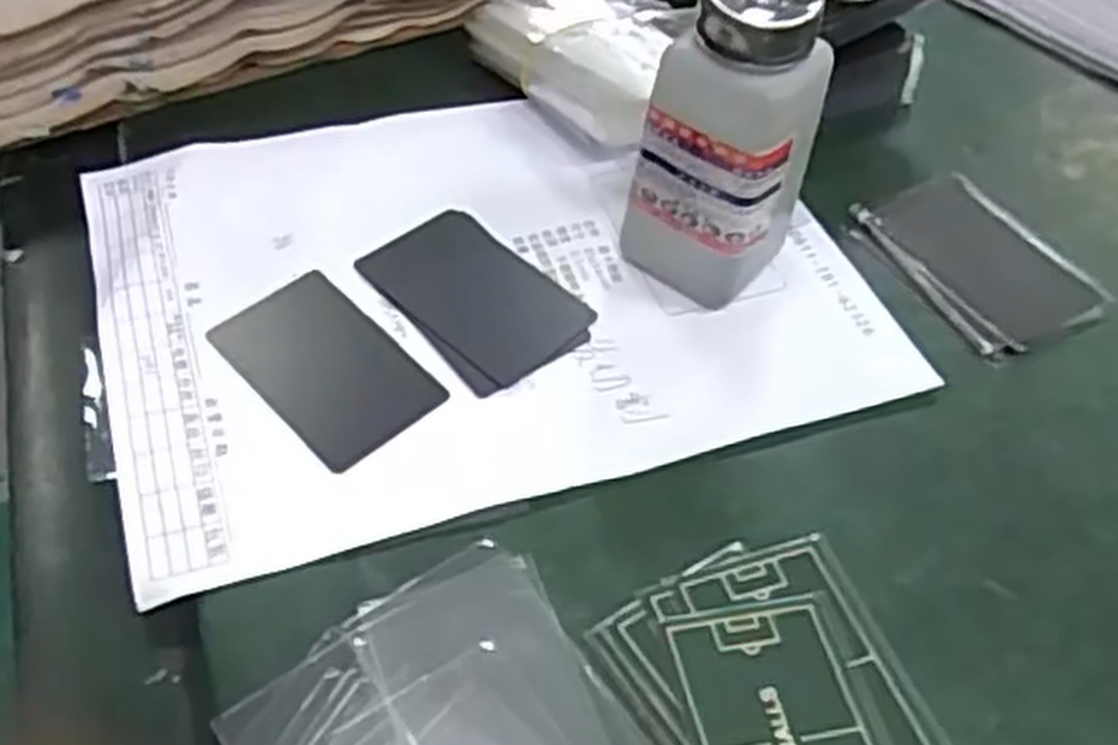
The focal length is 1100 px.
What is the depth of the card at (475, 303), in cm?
44.0
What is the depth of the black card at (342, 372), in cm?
42.7
